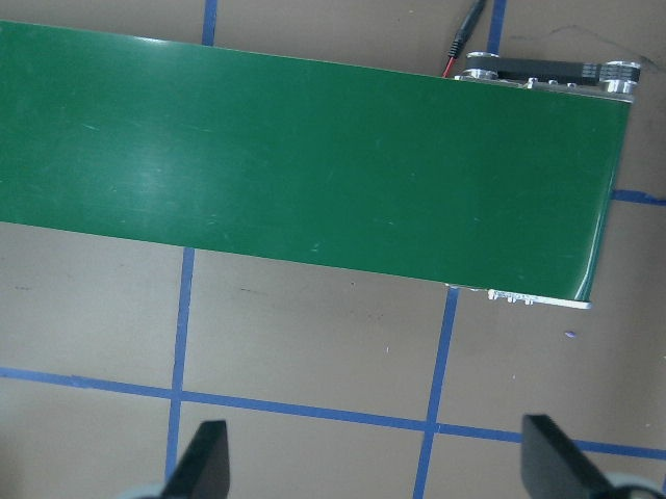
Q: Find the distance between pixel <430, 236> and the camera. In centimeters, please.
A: 36.3cm
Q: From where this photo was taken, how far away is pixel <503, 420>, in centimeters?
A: 45.8cm
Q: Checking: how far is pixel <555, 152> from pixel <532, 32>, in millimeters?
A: 124mm
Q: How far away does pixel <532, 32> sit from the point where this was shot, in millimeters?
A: 406mm
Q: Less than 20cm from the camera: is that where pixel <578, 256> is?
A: No
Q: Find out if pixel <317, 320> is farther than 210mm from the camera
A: Yes
